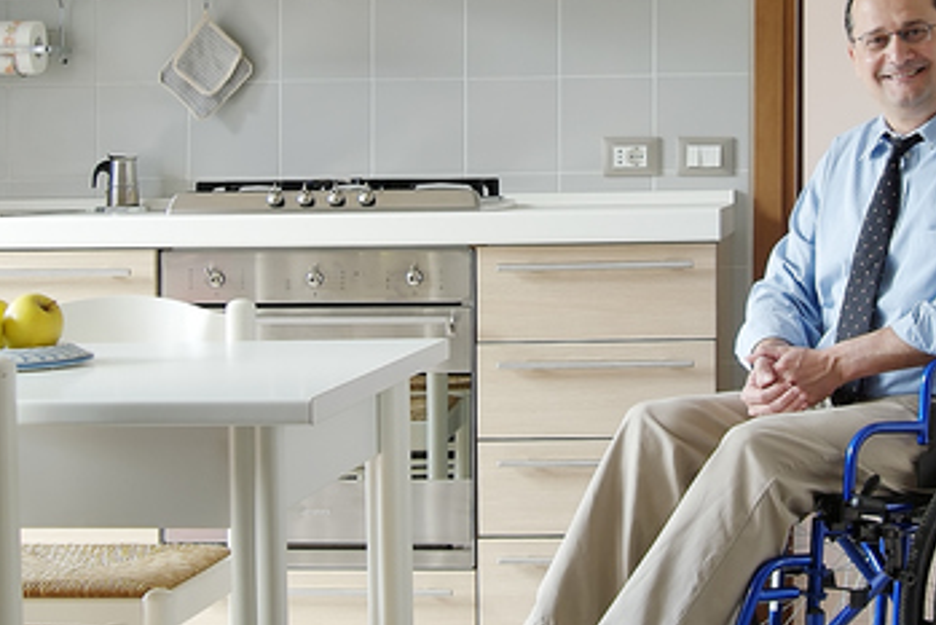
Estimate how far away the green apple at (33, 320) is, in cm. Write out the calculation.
Edges: (2, 322), (63, 322)
Actual size ≈ 7.0 cm
Size in pixels = 63 − 2 = 61 px
Focal length ≈ 1690 px
Distance = focal length × actual size ÷ size in pixels = 1690 × 7.0 ÷ 61 = 193.9 cm
